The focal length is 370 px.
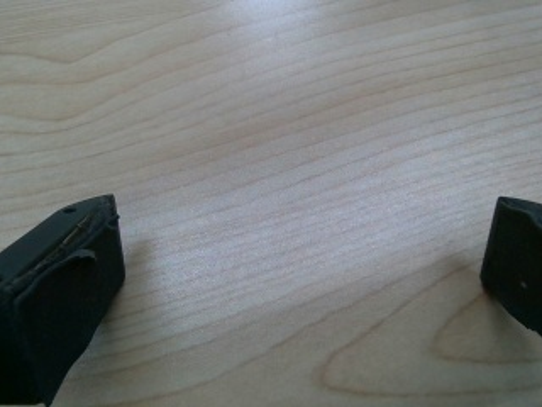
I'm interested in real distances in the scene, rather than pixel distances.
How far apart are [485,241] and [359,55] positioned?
7.3 centimetres

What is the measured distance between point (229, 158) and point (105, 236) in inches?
1.79

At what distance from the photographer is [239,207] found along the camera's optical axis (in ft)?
0.340

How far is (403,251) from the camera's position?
9.9 centimetres

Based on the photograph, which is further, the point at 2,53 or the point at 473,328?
the point at 2,53

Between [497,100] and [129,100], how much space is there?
0.392 ft

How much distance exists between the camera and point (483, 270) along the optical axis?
9.4 cm

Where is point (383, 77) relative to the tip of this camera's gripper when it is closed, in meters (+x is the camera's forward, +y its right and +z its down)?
(0.012, 0.030, -0.044)

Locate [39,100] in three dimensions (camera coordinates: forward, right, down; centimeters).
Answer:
(11.9, -7.6, -3.4)

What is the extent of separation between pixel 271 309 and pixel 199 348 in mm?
20

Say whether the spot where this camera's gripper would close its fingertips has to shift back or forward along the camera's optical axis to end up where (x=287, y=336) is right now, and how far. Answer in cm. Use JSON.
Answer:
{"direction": "back", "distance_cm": 2.2}

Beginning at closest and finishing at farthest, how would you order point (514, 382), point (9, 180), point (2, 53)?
1. point (514, 382)
2. point (9, 180)
3. point (2, 53)

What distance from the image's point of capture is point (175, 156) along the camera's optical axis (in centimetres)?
11.0

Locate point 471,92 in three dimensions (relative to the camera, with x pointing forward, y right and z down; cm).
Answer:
(12.1, 6.6, -3.6)

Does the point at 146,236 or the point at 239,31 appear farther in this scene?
the point at 239,31

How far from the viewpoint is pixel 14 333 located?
0.054 metres

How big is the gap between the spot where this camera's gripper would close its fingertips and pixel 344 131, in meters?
0.029

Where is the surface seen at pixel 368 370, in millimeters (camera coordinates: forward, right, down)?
(87, 23, 39)

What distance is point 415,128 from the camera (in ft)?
0.377

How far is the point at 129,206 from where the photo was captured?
104 mm

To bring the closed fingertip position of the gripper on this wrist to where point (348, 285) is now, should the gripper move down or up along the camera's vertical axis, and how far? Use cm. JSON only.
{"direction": "down", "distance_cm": 1.9}

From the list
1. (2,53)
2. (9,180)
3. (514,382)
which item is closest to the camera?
(514,382)

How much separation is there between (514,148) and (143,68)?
12.2cm

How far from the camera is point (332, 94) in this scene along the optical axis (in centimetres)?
12.0

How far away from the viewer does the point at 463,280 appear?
9.6 cm

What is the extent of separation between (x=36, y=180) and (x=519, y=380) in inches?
5.43
